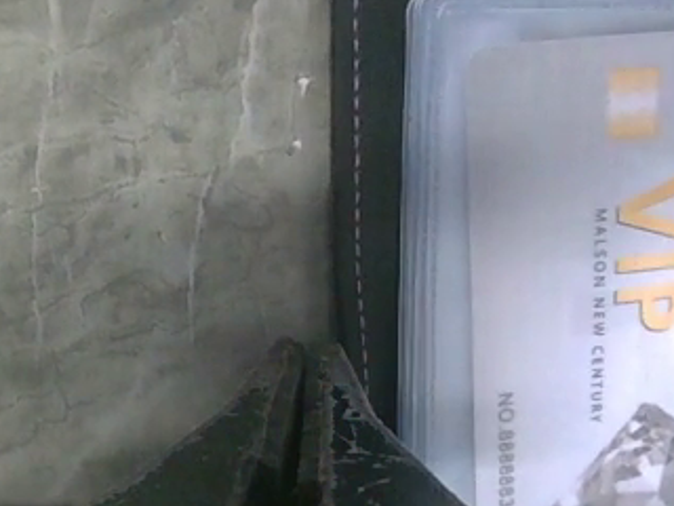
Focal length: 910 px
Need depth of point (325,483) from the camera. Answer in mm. ~87 mm
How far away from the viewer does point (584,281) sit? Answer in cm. ~15.1 cm
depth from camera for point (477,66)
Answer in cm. ~13.8 cm
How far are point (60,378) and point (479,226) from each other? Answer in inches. ~2.7 in
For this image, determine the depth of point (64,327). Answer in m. ~0.137 m
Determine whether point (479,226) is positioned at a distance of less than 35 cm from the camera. Yes
